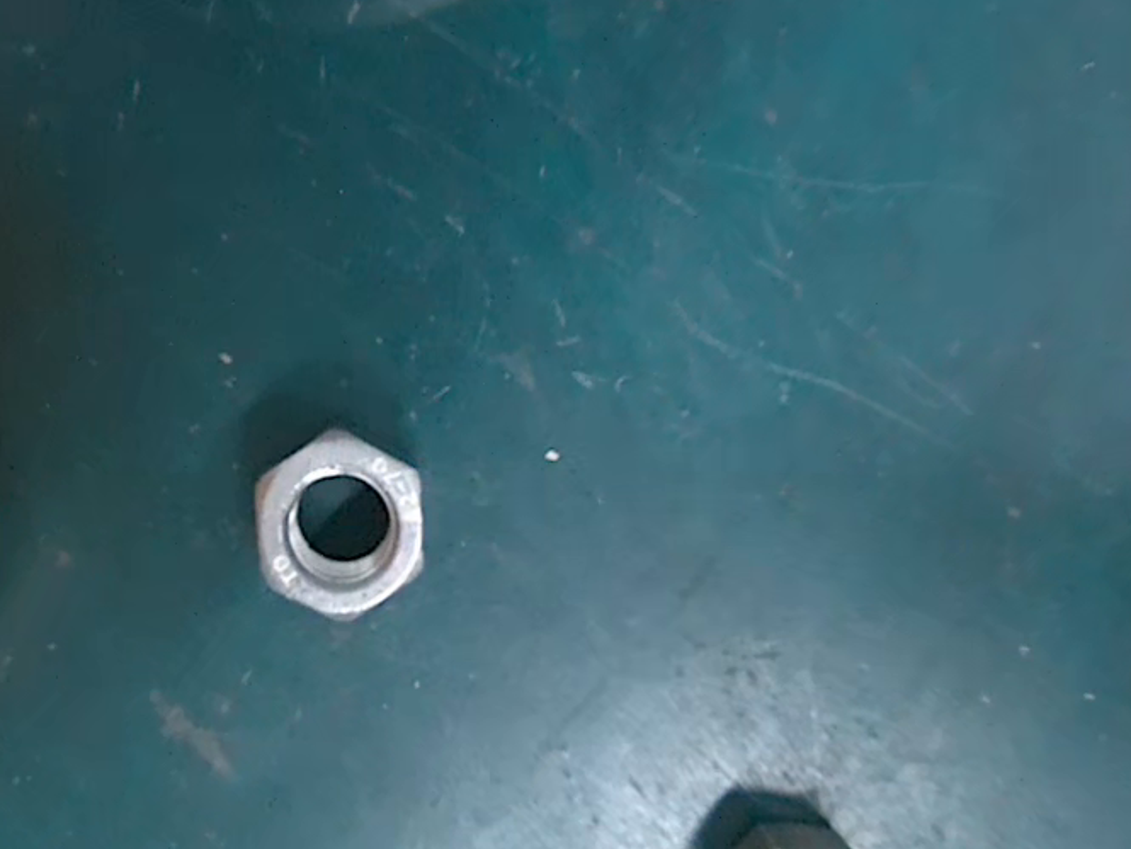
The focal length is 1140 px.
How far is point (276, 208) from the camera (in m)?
0.163
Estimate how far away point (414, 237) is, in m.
0.166
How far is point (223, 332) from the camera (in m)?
0.165
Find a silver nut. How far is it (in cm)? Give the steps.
Pixel: (317, 579)
Opposite edges: (339, 429), (339, 616)
Apparent span = 616 - 429 = 187 px
True span ≈ 2.5 cm
Distance = focal length · true span / apparent span = 1140 · 2.5 / 187 = 15.2 cm
